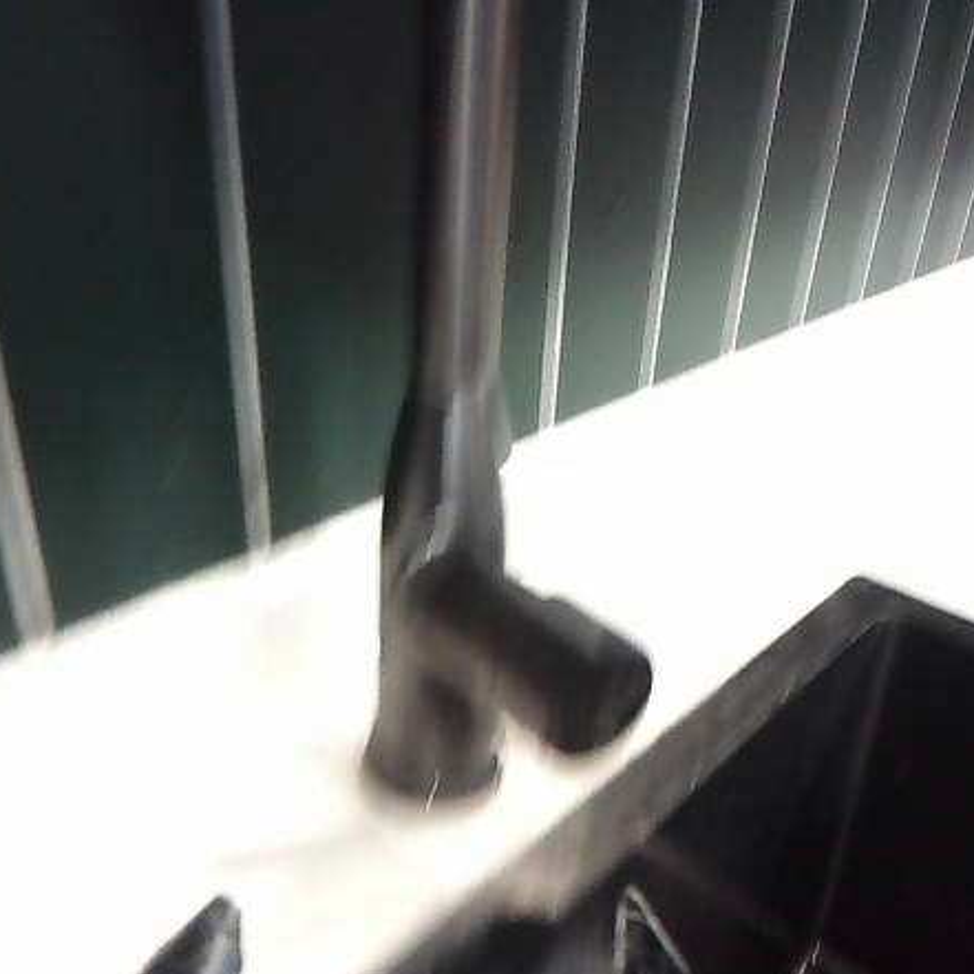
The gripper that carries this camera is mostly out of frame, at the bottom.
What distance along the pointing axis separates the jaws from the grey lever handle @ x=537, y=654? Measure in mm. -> Around 152 mm.
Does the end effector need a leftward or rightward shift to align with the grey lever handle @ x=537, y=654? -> Right.
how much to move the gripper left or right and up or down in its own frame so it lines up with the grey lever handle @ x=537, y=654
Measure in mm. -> Right 11 mm and down 78 mm.
